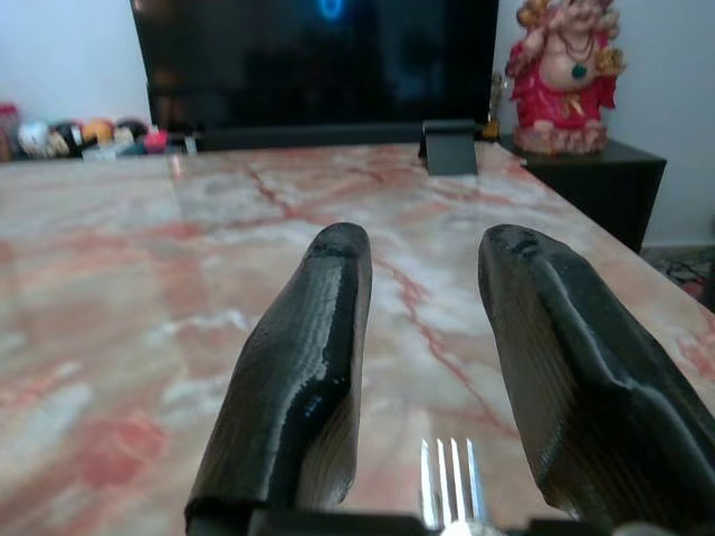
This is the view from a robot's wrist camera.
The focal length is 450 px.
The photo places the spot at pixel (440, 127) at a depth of 64 cm.
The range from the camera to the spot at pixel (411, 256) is 38 cm.
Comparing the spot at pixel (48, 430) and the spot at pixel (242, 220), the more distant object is the spot at pixel (242, 220).
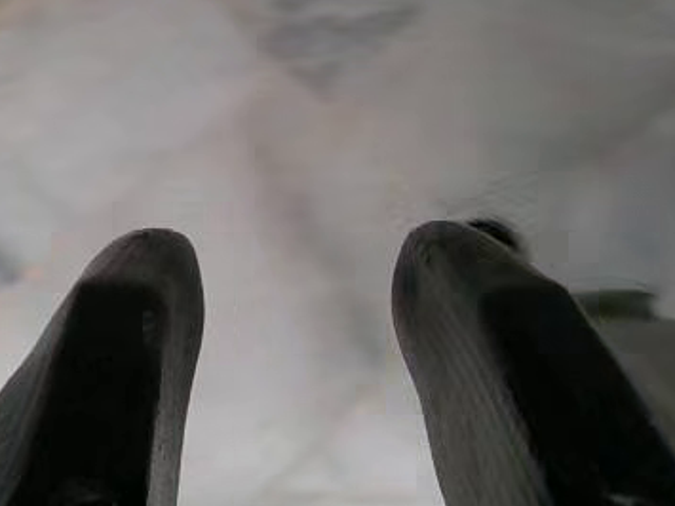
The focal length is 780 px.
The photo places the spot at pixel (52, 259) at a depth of 70 cm.
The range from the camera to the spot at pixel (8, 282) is 70 cm.
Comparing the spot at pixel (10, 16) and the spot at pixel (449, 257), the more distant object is the spot at pixel (10, 16).
